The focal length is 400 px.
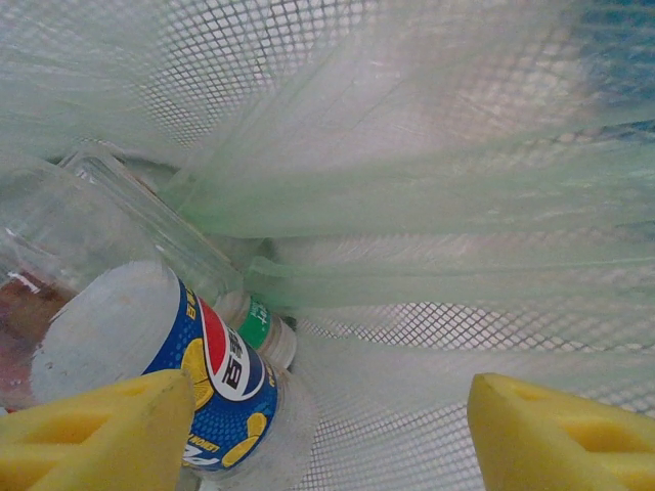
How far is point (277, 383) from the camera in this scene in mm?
195

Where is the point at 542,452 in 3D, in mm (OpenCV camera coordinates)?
(35, 33, 63)

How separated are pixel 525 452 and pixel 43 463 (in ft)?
0.25

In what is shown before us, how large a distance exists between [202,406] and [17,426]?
0.09 metres

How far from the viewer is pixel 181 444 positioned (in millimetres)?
88

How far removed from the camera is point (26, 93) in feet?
0.71

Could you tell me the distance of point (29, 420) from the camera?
6.7 cm

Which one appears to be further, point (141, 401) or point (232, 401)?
point (232, 401)

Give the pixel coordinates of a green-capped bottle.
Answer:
(256, 325)

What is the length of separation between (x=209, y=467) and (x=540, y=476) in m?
0.15

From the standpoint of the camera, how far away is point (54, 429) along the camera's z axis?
0.07 m

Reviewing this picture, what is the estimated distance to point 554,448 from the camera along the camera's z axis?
0.06 m

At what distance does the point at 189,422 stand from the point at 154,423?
0.02 meters

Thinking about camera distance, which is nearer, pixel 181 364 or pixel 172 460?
pixel 172 460

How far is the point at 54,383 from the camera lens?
0.12 metres

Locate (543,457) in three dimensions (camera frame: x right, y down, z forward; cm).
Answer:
(3.5, 3.4, 6.4)

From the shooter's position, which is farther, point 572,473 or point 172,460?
point 172,460

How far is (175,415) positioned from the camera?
84 millimetres

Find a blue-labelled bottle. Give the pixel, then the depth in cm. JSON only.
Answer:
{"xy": [210, 374], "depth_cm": 14.8}
